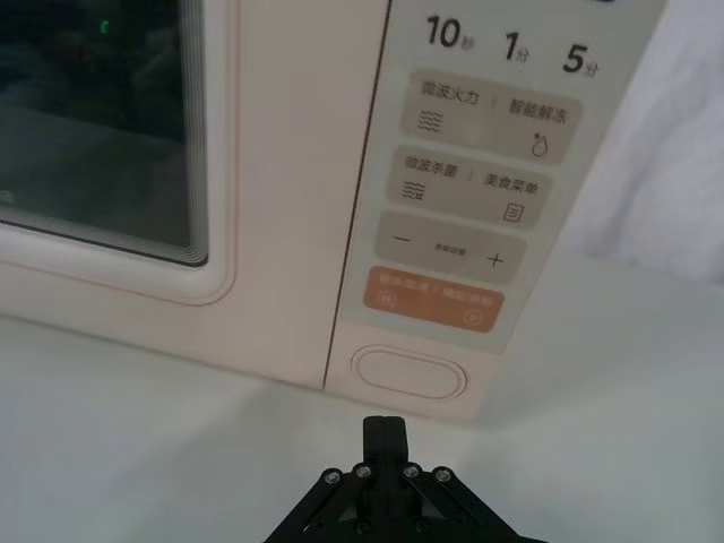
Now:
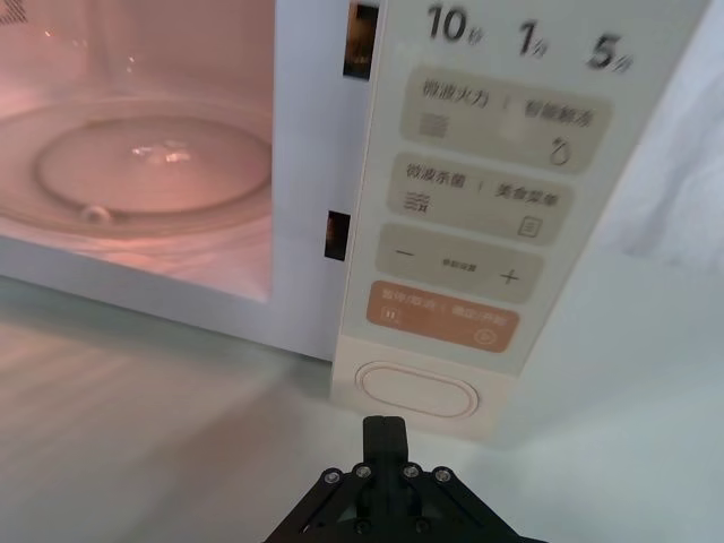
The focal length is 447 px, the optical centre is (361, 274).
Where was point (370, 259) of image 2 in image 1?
[369, 246]
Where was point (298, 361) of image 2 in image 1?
hidden
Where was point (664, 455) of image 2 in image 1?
[631, 432]
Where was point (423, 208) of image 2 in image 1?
[419, 197]
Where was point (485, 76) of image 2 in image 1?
[476, 78]
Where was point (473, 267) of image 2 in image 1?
[463, 251]
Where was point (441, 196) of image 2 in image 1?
[435, 185]
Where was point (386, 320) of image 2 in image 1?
[382, 304]
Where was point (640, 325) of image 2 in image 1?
[605, 319]
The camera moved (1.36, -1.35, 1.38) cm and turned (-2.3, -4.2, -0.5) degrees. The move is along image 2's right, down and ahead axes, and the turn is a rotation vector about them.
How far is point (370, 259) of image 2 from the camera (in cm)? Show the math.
Match in image 1: (369, 246)
Lens distortion: small
Without the rotation = (369, 246) rotated by (2.3, 4.2, 0.5) degrees = (402, 228)
Shift in x = 402 - 370 = 32 px
Pixels from centre = 402 - 361 = 41 px
Depth = (focal length × move right - pixels from centre × move ahead) / shift = (447 × 1.36 - 41 × 1.38) / 32 = (607.92 - 56.58) / 32 = 551.34 / 32 = 17.2 cm
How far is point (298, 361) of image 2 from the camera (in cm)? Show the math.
Match in image 1: hidden, so can't triangulate
Depth ≈ 26.5 cm
